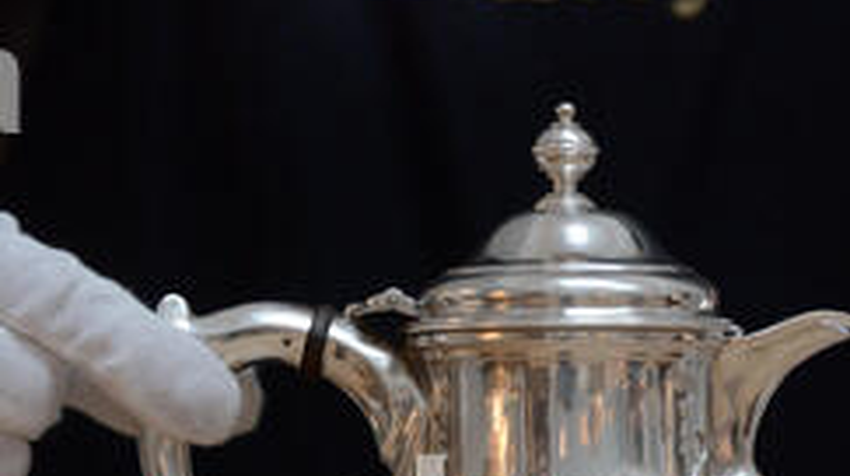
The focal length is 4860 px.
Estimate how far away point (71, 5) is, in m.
1.510
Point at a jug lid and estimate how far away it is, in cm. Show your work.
Pixel: (571, 264)
Endpoints: (428, 288), (711, 285)
Size in pixels = √((711 − 428)² + (288 − 285)²) = 283 px
Physical size ≈ 7.0 cm
Distance = focal length × physical size / size in pixels = 4860 × 7.0 / 283 = 120.2 cm
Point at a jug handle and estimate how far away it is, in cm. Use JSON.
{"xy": [313, 362], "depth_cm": 121.7}
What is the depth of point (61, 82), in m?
1.510
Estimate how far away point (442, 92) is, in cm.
150.2
